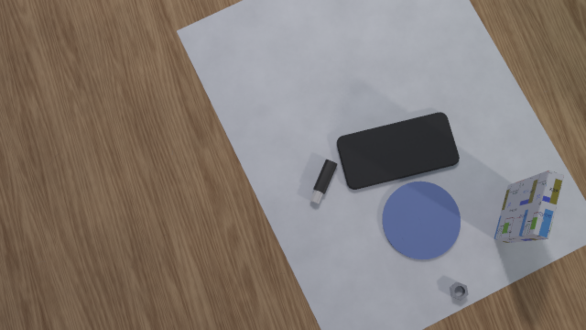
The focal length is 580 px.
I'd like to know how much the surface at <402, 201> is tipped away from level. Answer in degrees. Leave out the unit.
0
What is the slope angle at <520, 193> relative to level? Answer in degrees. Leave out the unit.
90
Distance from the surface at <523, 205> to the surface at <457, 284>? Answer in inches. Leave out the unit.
5.0
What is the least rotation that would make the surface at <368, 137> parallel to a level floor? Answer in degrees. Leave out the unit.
0
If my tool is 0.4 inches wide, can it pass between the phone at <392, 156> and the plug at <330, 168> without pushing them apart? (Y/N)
N
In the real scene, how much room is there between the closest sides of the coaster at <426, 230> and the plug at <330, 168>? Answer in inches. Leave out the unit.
3.0
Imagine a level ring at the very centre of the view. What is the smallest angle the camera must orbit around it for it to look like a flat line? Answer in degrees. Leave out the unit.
80
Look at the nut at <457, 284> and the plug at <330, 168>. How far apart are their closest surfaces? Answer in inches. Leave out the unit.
7.6
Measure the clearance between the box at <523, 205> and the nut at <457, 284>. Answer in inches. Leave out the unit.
2.7
